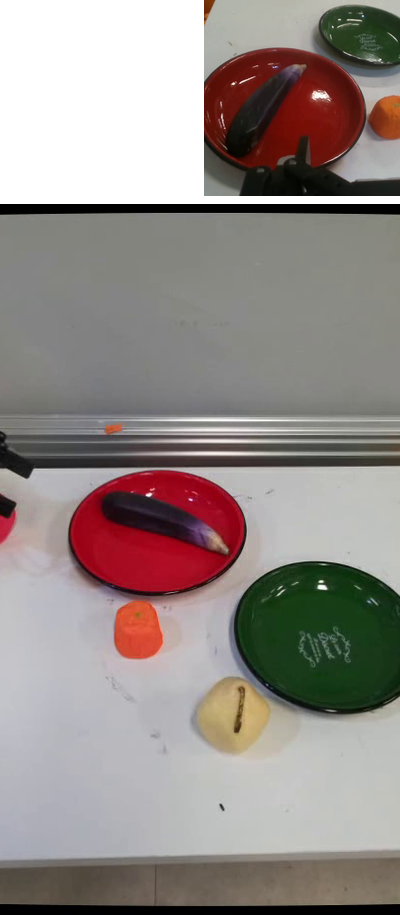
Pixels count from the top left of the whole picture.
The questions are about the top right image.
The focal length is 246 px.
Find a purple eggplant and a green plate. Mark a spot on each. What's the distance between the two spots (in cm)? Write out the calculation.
Purple eggplant: at (259, 108), depth ~ 34.5 cm
Green plate: at (370, 35), depth ~ 58.2 cm
Gap across the image ~ 26.1 cm
Depth gap = 58.2 - 34.5 = 23.7 cm
Total distance = sqrt(gap across the image**2 + depth gap**2) = sqrt(26.1**2 + 23.7**2) = 35.3 cm
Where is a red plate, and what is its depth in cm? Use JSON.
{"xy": [333, 110], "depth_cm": 40.8}
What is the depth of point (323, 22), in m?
0.541
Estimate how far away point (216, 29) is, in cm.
52.0
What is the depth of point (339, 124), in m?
0.388
